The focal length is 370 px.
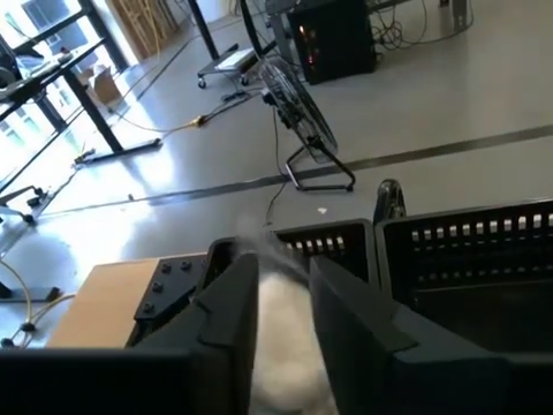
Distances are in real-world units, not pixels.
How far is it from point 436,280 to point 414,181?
1.408 meters

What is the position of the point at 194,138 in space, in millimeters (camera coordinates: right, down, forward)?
(-587, -486, 2622)

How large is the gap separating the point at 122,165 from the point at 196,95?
3.292 feet

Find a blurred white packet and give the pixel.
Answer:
(279, 334)

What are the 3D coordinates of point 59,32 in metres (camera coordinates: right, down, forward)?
(-2.395, -1.928, 3.927)

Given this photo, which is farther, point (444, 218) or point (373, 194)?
point (373, 194)

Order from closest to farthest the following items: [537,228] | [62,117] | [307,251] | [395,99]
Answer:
1. [537,228]
2. [307,251]
3. [395,99]
4. [62,117]

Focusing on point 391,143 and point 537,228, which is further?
point 391,143

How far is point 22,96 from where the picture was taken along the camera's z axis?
5.992ft

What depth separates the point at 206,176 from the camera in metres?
2.160

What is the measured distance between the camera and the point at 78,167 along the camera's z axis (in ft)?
9.736

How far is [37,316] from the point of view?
174.1 cm

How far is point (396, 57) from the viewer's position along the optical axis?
8.331ft

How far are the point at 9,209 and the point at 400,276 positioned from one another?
3.053m

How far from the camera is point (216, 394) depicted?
49 mm

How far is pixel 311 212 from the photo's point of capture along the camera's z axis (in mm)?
1623

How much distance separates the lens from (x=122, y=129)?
128.05 inches

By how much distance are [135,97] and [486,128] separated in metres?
3.378
